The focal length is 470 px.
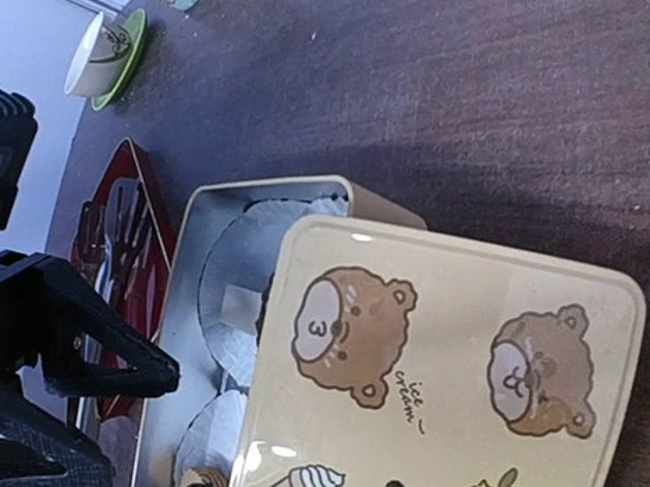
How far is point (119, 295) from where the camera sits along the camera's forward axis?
0.345m

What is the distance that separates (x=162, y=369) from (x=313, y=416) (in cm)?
7.4

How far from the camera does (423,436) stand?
0.426ft

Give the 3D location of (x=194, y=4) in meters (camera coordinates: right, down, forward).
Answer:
(-0.137, -0.259, 0.453)

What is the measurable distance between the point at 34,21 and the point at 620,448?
0.957m

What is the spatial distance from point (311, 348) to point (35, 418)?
8.9cm

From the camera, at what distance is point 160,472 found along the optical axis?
0.232m

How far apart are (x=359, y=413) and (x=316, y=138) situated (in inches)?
6.44

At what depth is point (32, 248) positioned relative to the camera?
68.5 cm

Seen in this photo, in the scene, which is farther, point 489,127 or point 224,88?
point 224,88

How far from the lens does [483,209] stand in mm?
177

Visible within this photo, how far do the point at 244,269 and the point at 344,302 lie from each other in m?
0.118

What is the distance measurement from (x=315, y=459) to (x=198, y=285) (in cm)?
13.5

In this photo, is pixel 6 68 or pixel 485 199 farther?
pixel 6 68

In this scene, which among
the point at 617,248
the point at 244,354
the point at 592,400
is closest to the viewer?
the point at 592,400

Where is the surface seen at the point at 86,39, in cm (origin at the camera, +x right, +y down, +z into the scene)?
(-30.9, -27.3, 52.9)

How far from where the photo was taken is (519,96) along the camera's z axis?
17.4cm

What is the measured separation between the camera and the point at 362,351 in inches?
5.40

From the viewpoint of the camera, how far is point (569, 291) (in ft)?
0.405

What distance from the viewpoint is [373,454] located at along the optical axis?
5.22 inches

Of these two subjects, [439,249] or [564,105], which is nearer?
[439,249]

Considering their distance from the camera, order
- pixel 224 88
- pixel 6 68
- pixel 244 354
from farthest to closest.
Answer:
1. pixel 6 68
2. pixel 224 88
3. pixel 244 354

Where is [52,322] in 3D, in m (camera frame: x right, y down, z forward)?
(-0.120, 0.035, 0.183)
